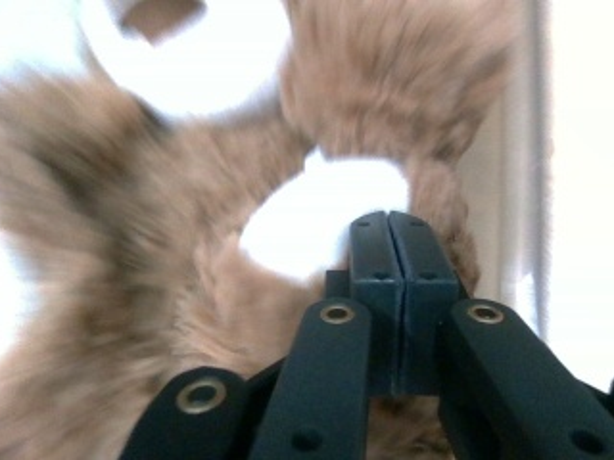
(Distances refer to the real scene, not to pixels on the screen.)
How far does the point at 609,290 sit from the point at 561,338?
3.9 cm

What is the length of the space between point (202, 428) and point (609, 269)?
0.238 metres

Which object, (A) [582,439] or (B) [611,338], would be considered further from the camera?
(B) [611,338]

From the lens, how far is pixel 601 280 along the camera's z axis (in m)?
0.211

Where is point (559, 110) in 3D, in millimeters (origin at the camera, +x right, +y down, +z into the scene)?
(149, -71, 233)

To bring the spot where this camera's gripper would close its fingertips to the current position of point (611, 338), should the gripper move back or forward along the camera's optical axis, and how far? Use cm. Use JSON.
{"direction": "forward", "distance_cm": 9.3}

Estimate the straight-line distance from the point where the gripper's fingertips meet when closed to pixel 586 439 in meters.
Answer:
0.069

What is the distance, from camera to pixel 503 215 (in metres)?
0.214

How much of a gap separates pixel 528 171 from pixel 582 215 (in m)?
0.039

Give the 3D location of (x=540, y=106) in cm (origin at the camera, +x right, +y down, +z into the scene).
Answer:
(13.8, -7.3, 23.4)

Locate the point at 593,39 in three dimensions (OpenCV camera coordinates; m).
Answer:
(0.179, -0.120, 0.244)

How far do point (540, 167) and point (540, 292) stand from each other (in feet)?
0.232

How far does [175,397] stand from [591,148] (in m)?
0.259

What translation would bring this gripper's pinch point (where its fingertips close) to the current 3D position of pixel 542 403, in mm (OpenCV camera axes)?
(11, 16, -61)

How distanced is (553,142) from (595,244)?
62 mm

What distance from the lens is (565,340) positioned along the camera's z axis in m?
0.205

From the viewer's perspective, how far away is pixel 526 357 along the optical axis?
0.059m

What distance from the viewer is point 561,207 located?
0.220 m

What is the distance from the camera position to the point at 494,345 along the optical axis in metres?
0.062

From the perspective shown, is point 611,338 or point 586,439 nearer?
point 586,439

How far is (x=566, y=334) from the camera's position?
20.5cm

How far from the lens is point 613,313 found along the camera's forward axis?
0.207m

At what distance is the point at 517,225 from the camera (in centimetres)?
21.4
